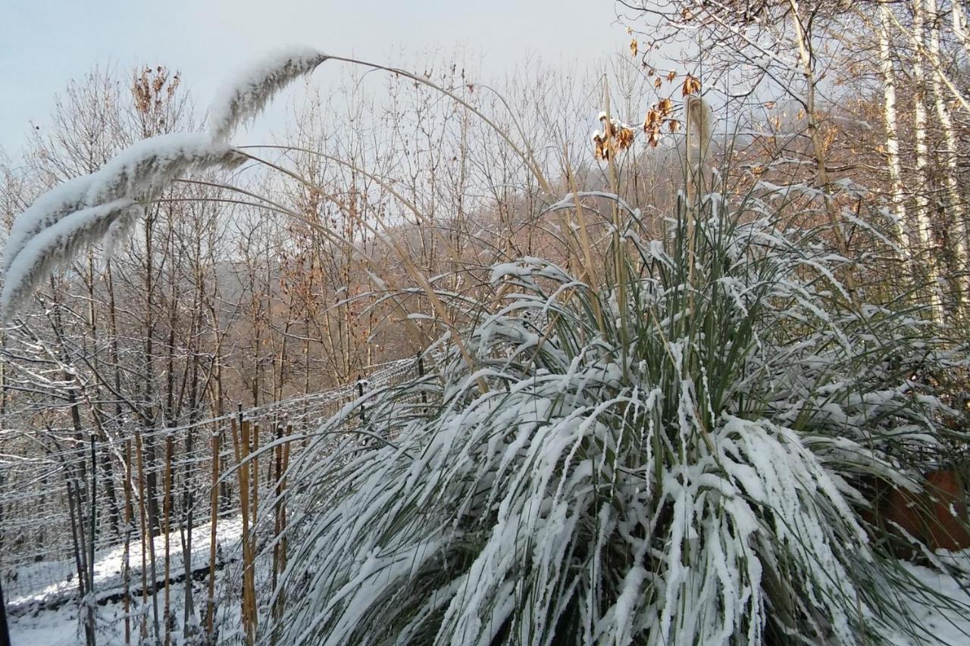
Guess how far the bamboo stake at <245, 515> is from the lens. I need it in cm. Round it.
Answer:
It's about 428 centimeters away.
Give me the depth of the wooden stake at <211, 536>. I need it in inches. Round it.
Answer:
About 180 inches.
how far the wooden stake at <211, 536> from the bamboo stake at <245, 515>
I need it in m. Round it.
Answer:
0.45 meters
